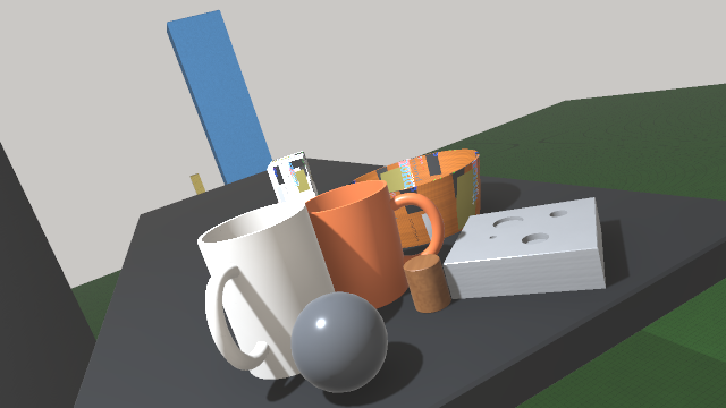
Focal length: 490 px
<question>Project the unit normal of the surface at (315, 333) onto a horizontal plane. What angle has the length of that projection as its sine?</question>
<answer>About 49 deg</answer>
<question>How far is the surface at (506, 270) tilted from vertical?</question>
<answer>About 0 deg</answer>
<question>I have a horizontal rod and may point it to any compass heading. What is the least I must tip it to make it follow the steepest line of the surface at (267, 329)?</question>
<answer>About 90 deg</answer>
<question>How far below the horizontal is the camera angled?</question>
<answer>About 13 deg</answer>
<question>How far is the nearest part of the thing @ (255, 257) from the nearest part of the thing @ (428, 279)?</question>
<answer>About 0.05 m</answer>
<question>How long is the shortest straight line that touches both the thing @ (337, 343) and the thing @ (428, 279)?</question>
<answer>About 0.05 m</answer>
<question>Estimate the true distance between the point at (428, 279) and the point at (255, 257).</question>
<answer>About 0.12 m</answer>
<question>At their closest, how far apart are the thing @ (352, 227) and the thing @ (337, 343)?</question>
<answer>About 0.06 m</answer>
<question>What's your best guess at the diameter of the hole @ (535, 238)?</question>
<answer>About 0.02 m</answer>
